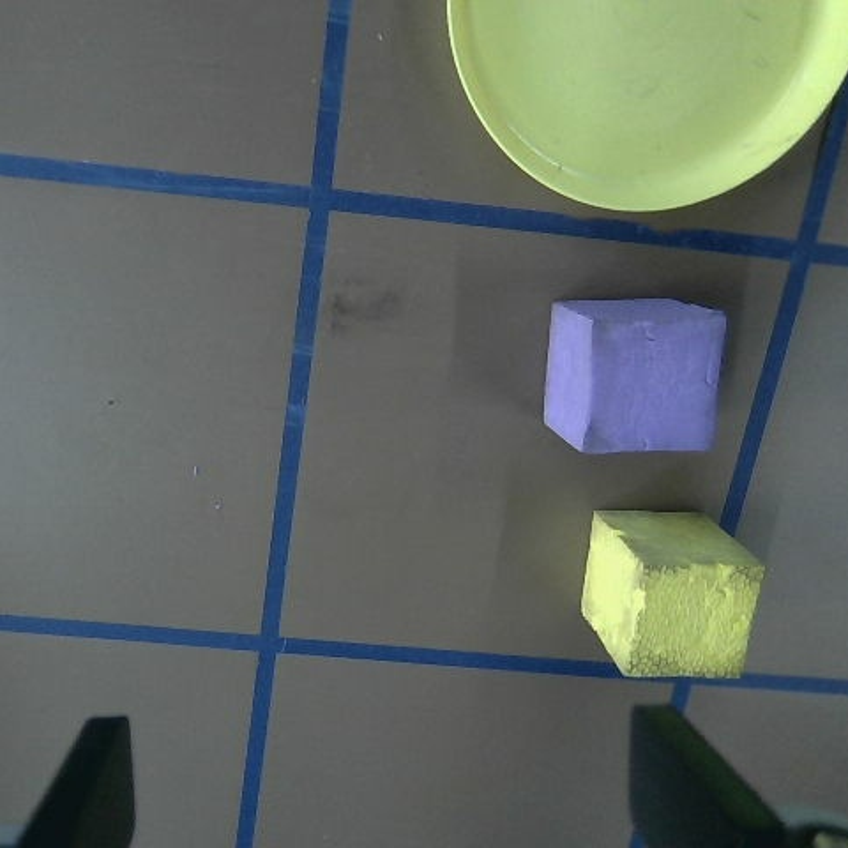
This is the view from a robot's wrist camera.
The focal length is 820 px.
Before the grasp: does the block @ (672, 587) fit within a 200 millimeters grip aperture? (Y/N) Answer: Y
